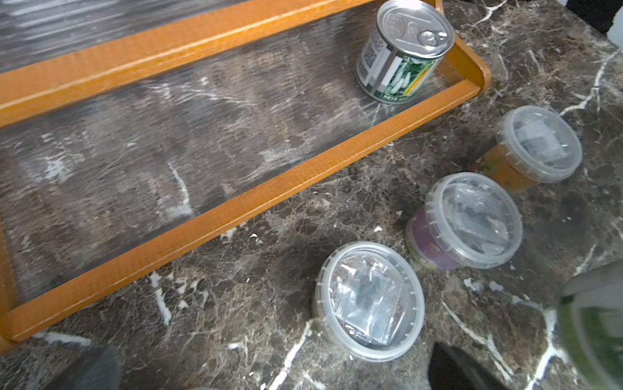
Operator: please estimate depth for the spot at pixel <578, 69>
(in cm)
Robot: Approximately 47.1 centimeters.
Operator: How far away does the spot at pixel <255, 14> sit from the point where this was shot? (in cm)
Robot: Close to 16.3 centimeters.
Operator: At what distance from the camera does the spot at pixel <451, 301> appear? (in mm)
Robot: The camera is 300 millimeters from the spot at pixel <451, 301>.
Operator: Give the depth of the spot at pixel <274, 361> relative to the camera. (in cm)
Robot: I'd say 24.7 centimeters.
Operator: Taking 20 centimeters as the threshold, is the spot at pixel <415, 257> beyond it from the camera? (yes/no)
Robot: Yes.
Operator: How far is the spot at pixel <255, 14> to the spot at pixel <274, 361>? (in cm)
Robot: Best guess: 22.1 centimeters.
